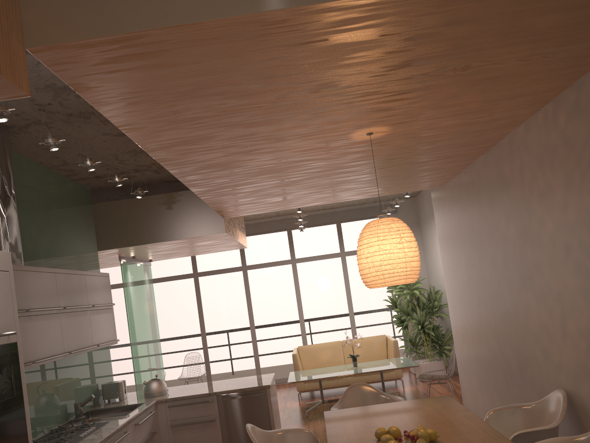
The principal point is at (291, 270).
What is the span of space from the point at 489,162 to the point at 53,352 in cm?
395

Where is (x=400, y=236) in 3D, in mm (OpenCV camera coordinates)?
(692, -219, 3216)

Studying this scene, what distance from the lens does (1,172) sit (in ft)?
12.5

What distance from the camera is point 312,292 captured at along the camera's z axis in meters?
10.4

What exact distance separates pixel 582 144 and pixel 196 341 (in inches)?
338

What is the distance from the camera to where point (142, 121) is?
8.70 feet

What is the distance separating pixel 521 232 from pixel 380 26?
2533mm

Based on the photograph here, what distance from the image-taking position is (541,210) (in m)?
3.60

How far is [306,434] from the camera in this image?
13.5 ft

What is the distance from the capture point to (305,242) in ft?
34.3

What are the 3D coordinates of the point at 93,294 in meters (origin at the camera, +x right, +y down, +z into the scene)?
(-1.90, 0.23, 4.90)

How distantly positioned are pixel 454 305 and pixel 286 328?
4.81 meters

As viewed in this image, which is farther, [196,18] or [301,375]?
[301,375]

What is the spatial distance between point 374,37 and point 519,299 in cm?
286

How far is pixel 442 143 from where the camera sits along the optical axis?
13.0 feet

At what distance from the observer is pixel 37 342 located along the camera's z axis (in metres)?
3.79

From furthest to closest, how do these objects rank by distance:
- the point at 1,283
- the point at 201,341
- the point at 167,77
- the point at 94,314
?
the point at 201,341 → the point at 94,314 → the point at 1,283 → the point at 167,77

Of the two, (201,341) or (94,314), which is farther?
(201,341)

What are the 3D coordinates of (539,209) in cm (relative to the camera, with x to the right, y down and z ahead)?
(177, -44, 363)

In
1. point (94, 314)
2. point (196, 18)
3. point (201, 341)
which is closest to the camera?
point (196, 18)

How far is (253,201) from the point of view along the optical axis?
17.2ft

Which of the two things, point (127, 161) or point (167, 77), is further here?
point (127, 161)

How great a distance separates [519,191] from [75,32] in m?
3.29
